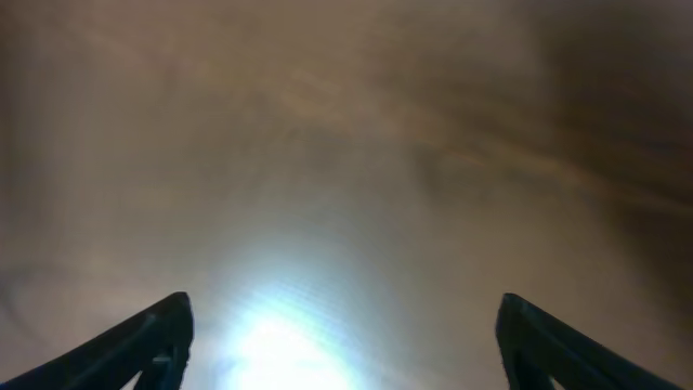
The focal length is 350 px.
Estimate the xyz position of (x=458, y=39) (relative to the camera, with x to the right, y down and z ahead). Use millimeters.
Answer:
(89, -118, 270)

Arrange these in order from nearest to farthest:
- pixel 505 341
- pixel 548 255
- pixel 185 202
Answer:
pixel 505 341 < pixel 548 255 < pixel 185 202

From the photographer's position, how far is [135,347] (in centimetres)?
6.9

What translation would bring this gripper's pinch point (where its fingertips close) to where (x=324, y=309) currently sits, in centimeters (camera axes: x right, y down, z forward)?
(-1.4, 5.3, 17.2)

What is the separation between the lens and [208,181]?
0.29m

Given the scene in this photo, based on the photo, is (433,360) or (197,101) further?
(197,101)

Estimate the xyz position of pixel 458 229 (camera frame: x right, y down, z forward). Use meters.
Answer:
(0.085, 0.026, 0.258)

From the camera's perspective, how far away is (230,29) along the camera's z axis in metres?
0.30

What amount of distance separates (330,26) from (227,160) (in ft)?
0.45

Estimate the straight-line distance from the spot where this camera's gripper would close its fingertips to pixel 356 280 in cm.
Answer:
17.4

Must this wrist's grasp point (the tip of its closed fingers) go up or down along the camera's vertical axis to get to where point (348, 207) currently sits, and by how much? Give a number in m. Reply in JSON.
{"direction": "up", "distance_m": 0.024}

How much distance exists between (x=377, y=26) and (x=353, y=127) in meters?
0.08

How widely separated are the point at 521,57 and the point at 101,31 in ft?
1.19

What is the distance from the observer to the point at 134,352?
6.9cm

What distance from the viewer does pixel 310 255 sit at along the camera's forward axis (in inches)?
10.72

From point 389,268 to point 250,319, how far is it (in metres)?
0.12

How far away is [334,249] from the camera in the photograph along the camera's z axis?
10.63 inches

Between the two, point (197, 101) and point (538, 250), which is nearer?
point (538, 250)

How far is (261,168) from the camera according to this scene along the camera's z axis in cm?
28.4

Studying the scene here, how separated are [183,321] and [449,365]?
21.9 cm

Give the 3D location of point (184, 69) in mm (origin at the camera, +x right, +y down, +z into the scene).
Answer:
(-137, -106, 302)

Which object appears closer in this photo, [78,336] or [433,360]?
[433,360]

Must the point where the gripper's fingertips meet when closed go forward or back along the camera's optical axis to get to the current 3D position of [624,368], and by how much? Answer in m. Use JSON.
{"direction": "back", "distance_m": 0.034}

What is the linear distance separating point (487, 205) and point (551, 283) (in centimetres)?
6.9

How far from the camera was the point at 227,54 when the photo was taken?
0.30 m

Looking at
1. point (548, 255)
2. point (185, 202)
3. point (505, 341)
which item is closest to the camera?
point (505, 341)

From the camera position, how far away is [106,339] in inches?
2.58
